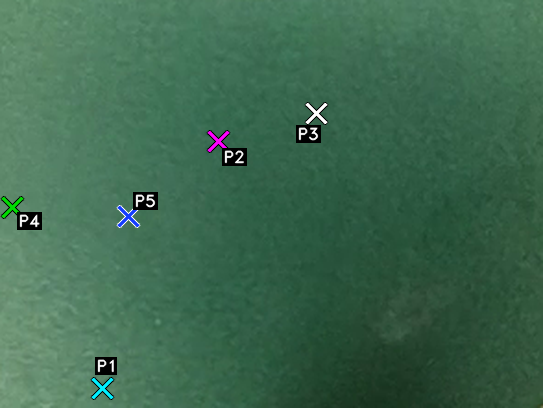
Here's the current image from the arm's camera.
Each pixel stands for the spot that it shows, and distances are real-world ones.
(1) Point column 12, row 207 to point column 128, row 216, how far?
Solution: 0.7 inches
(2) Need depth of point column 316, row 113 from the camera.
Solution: 3.0 inches
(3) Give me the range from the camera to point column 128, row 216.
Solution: 3.2 inches
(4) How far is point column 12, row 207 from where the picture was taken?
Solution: 3.2 inches
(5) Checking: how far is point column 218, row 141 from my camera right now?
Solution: 3.1 inches
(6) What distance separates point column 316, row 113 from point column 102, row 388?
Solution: 2.0 inches
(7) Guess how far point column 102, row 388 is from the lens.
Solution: 3.5 inches
